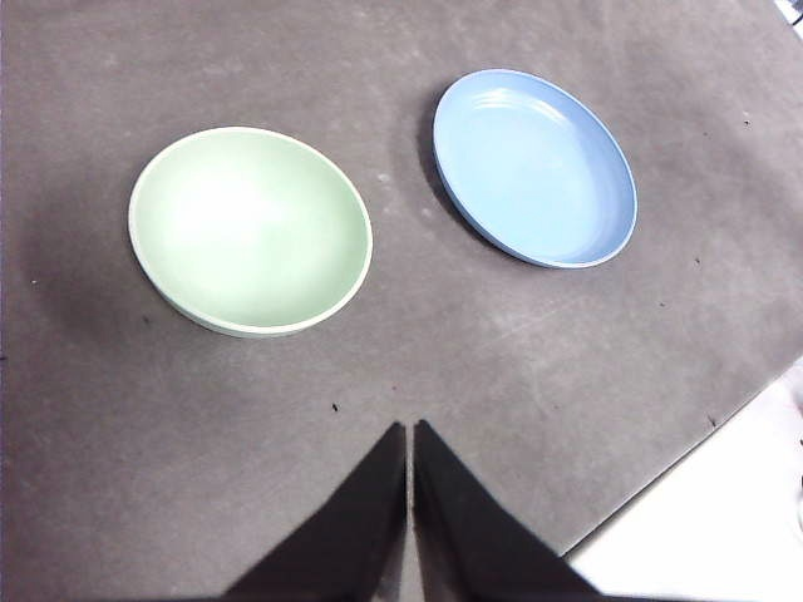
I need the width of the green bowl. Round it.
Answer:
My estimate is 13cm.
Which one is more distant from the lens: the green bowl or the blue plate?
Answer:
The blue plate is further.
